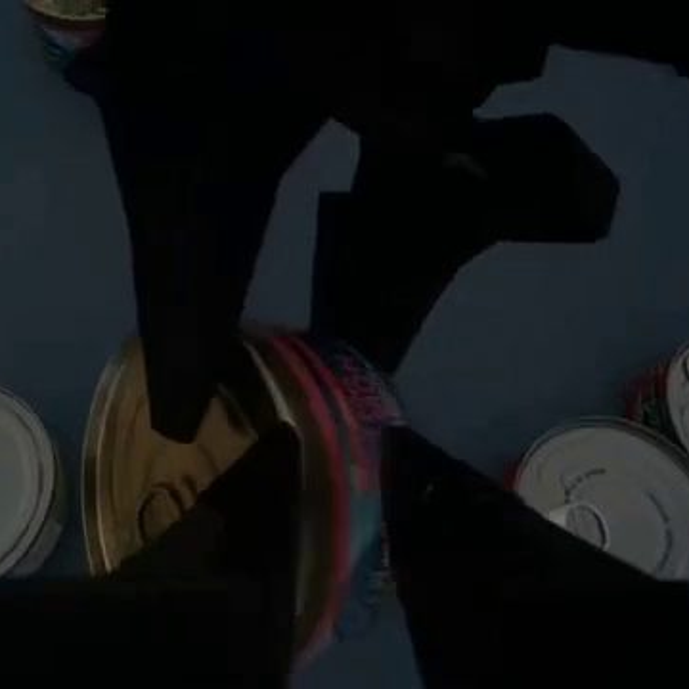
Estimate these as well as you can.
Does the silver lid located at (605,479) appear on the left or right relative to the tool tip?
Confirmed: right.
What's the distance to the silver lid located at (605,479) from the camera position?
I'd say 24.6 centimeters.
